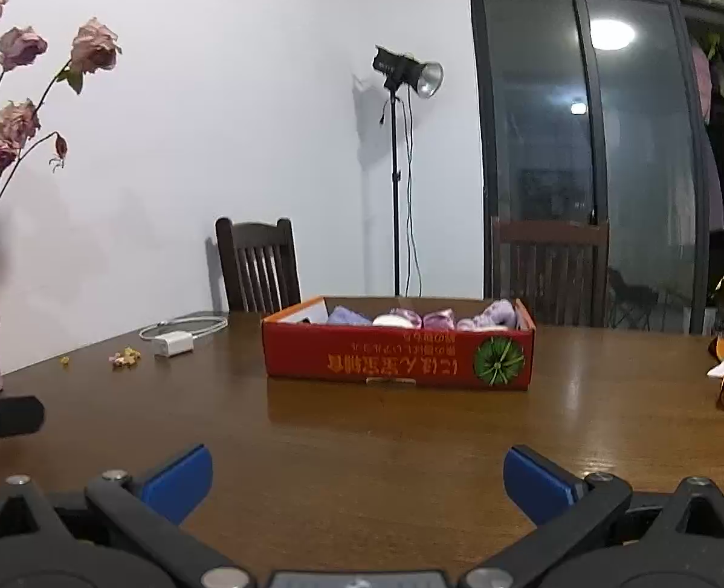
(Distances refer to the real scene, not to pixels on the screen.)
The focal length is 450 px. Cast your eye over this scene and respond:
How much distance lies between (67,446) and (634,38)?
2657mm

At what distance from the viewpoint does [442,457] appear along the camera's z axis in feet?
1.094

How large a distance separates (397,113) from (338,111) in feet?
1.006

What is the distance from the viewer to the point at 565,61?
191.8 centimetres

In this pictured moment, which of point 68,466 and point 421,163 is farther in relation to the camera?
point 421,163

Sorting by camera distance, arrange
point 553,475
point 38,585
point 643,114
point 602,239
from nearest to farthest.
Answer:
point 38,585 < point 553,475 < point 602,239 < point 643,114

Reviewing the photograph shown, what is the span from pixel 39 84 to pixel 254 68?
787 mm

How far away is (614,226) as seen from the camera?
1.957 m

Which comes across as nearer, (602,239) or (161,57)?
(161,57)

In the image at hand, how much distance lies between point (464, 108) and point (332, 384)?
190.0 cm

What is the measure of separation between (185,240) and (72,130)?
1.368 feet

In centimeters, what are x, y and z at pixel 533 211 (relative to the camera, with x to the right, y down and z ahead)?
(84.9, -42.4, 210.5)

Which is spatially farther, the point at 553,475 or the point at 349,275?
the point at 349,275

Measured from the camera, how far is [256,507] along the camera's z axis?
27.0 cm

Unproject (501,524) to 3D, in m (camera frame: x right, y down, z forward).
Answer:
(0.087, 0.140, 0.241)

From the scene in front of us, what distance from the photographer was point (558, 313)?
146.2 cm

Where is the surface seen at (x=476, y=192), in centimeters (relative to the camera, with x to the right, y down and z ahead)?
(54.7, -49.6, 207.9)

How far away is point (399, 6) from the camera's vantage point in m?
2.019

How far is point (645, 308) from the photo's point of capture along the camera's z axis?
1974mm

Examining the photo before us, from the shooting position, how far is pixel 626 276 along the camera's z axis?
6.502 ft

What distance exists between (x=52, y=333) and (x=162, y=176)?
45.2 centimetres

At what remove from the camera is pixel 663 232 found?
6.125 feet

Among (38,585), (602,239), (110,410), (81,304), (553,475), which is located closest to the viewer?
(38,585)
